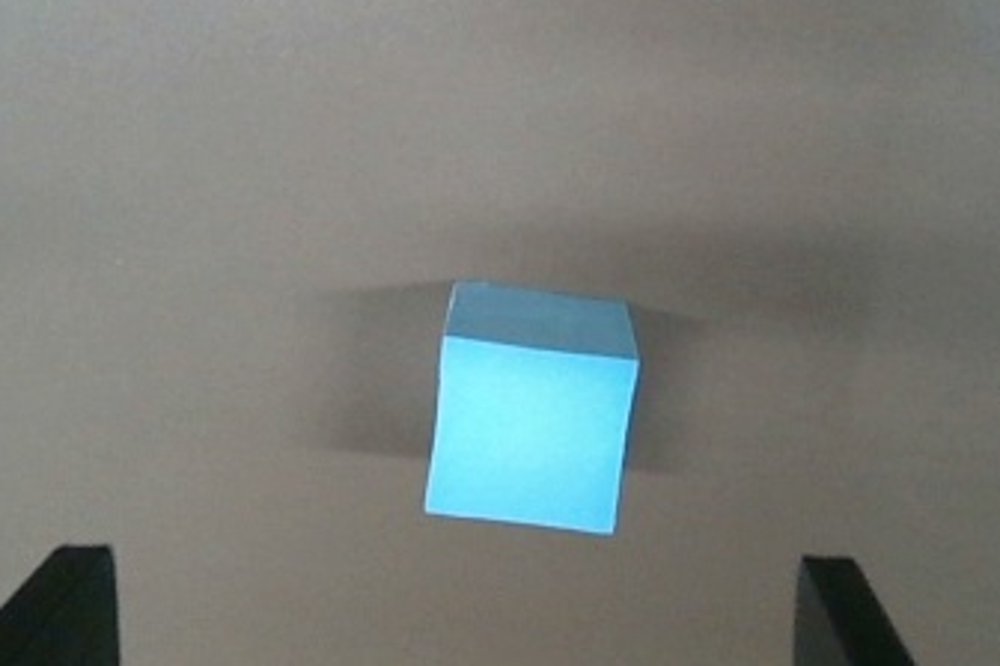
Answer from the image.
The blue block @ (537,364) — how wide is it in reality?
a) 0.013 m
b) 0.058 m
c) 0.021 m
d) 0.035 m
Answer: b
